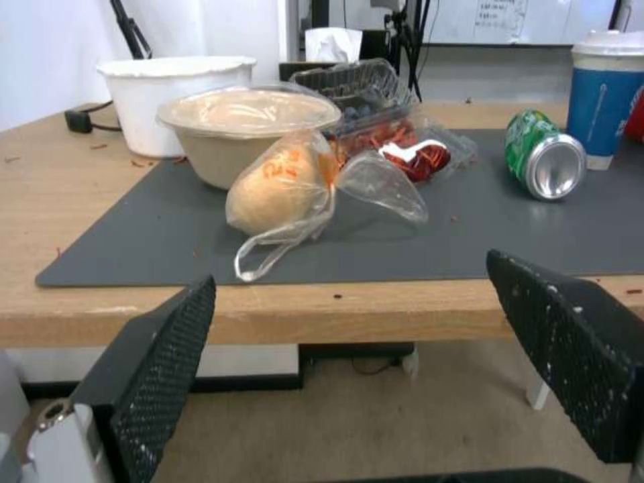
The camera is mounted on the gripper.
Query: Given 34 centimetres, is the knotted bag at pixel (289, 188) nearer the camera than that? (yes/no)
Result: yes
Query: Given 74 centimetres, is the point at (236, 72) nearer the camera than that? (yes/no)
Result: yes
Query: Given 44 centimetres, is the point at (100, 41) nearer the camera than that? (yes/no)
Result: no
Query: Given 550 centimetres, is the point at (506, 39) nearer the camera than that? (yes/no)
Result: yes
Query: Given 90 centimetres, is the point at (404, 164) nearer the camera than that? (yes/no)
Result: yes
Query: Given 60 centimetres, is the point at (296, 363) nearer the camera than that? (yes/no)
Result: no
